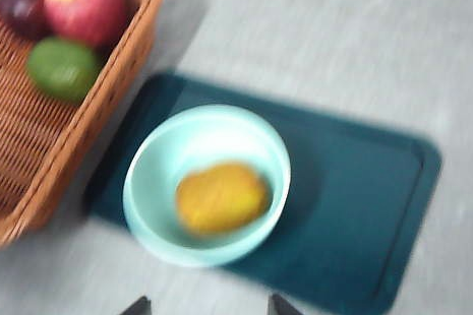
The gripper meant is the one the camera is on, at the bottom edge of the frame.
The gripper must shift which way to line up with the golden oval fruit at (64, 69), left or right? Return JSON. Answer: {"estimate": "left"}
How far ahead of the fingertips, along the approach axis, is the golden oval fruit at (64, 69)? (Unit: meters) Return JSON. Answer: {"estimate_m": 0.309}
